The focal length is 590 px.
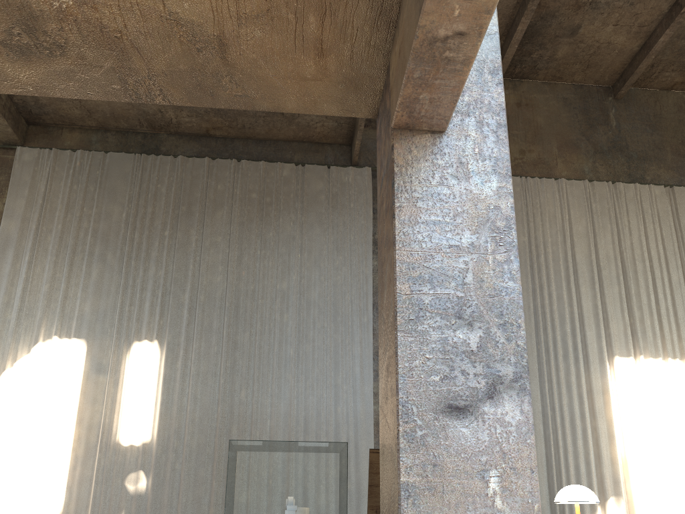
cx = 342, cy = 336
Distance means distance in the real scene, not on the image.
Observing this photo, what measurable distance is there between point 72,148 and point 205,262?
410 cm

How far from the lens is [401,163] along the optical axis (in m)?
3.47

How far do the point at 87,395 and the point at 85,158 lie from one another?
5224 mm

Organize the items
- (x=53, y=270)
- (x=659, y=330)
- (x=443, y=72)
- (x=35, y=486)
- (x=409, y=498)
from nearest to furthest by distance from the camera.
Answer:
(x=409, y=498) → (x=443, y=72) → (x=35, y=486) → (x=53, y=270) → (x=659, y=330)

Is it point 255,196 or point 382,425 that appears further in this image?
point 255,196

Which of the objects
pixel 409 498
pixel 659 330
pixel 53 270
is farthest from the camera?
pixel 659 330

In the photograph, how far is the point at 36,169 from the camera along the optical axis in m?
12.5

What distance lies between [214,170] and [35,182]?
12.3 feet

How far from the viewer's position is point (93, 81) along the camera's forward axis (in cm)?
393

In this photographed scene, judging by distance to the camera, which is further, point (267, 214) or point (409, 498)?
point (267, 214)

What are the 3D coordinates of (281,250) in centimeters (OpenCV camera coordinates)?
(-129, -181, 1240)

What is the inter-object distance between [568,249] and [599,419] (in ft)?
12.5

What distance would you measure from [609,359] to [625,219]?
3.40 m

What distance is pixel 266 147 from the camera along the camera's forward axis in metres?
13.3

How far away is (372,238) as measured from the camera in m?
12.7

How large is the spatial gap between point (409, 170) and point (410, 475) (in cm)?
175

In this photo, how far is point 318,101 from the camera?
13.4ft

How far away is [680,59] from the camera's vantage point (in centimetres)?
1391

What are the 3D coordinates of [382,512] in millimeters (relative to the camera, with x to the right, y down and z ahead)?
(228, 1008, 3374)

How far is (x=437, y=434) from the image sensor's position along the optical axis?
300cm

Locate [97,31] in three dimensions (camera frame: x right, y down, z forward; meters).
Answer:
(-1.47, -1.83, 3.52)

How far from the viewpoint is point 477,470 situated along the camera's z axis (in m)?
2.97

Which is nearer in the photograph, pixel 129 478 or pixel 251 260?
pixel 129 478
